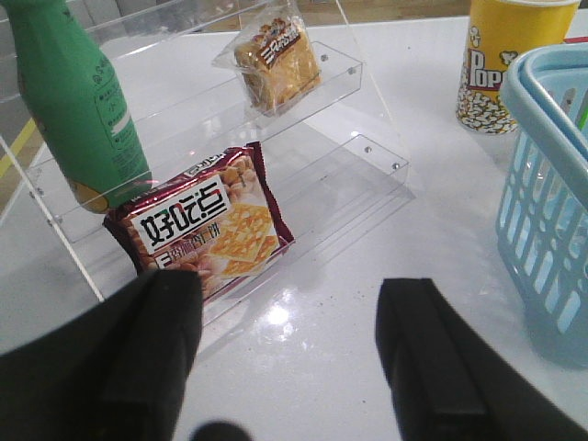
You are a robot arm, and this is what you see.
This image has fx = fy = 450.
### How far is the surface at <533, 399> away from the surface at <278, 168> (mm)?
Approx. 508 mm

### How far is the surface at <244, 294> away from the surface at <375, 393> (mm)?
Approx. 148 mm

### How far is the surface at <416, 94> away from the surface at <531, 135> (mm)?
Approx. 375 mm

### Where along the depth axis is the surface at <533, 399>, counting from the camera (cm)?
Approx. 7.3 cm

